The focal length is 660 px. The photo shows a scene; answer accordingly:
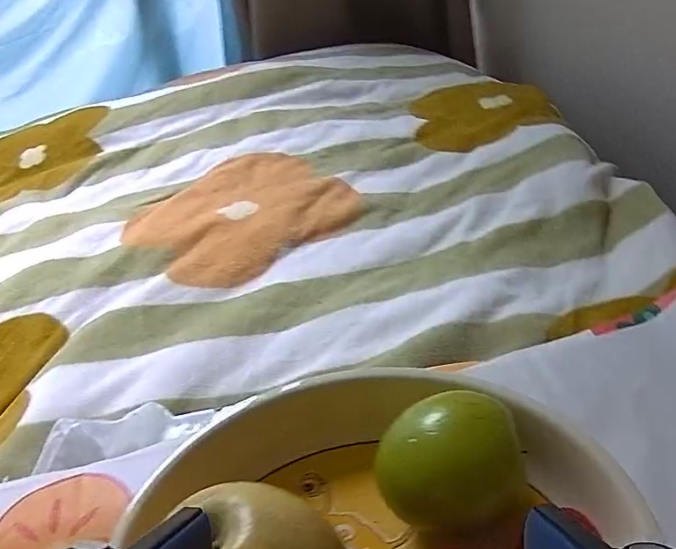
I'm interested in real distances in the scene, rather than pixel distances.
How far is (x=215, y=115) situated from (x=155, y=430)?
2.140ft

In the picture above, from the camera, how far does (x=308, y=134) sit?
3.091 ft

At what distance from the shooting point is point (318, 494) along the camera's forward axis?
258 mm

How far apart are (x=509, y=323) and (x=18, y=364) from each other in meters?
0.49

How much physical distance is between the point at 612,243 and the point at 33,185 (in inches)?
32.43

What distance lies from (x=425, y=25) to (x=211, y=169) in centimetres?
72.3

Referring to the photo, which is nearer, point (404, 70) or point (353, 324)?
point (353, 324)

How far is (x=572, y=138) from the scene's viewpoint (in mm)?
797

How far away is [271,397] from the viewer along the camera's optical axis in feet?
0.87

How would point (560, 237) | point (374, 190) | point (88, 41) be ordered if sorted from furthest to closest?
point (88, 41), point (374, 190), point (560, 237)

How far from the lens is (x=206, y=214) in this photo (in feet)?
2.62

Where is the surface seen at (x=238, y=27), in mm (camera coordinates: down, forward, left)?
(-548, 1369, 220)

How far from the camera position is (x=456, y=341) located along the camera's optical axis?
57.2 centimetres

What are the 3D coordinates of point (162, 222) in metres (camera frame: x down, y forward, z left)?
(-0.068, 0.799, 0.217)

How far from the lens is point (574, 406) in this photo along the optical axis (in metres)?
0.29

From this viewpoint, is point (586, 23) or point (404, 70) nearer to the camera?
point (586, 23)

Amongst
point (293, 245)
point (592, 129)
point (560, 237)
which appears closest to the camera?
point (560, 237)

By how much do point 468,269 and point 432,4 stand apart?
90.9 centimetres

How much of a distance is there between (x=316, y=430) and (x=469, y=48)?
126.0 cm

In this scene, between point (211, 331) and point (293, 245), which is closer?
point (211, 331)

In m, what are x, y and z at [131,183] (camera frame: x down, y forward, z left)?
(-0.134, 0.896, 0.291)

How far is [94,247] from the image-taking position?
30.56 inches

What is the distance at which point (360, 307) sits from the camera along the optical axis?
2.097 ft
